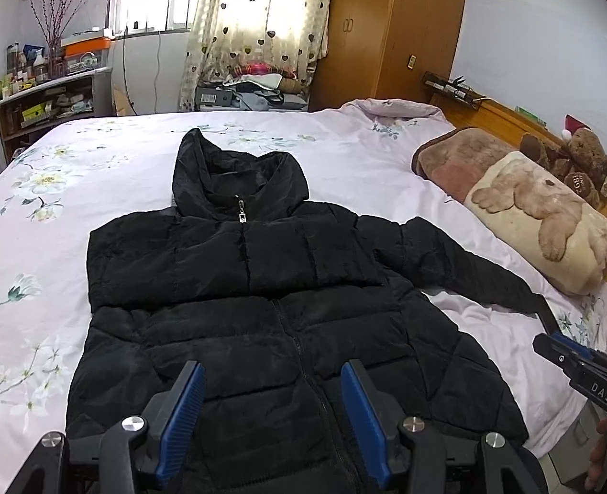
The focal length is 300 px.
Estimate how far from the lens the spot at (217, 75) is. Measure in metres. 1.658 metres
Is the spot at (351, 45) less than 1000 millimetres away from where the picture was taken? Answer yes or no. no
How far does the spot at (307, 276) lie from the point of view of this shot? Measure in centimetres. 38.7 centimetres
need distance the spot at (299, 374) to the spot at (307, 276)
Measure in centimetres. 14.5 centimetres
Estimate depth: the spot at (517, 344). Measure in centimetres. 40.4 centimetres
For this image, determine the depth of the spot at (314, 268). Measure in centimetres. 39.9 centimetres
